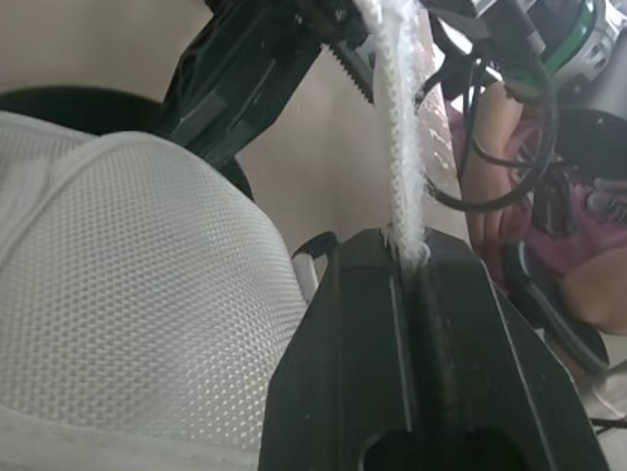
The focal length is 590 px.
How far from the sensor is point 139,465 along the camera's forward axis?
0.353ft

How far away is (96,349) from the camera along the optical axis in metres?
0.113

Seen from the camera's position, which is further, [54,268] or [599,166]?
[599,166]

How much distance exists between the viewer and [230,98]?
186 millimetres

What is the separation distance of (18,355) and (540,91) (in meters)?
0.206

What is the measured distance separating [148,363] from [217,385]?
0.015 m

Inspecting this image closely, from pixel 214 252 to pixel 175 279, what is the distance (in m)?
0.015

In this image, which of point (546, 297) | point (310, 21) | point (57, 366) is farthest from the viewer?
point (546, 297)

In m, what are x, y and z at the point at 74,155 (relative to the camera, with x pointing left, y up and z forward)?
(0.055, 0.018, 0.138)

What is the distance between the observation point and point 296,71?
198 mm

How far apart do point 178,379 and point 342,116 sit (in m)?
0.249

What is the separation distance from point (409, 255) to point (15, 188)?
9.2 cm

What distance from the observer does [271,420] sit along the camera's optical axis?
61 millimetres

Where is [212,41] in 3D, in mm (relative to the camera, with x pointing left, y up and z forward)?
(31, 60, 183)

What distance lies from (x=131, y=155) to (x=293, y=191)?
0.133 m

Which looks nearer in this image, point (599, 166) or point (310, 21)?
point (310, 21)

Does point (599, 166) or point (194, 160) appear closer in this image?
point (194, 160)

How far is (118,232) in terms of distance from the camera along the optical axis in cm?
13.0

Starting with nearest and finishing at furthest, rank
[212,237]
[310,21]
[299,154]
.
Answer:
1. [212,237]
2. [310,21]
3. [299,154]

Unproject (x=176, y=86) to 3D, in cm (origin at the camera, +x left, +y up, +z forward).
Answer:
(4.2, 4.6, 18.3)

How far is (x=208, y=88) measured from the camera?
0.182m

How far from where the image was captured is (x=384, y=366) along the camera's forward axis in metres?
0.061

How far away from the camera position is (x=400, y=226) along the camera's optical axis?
7.7 centimetres
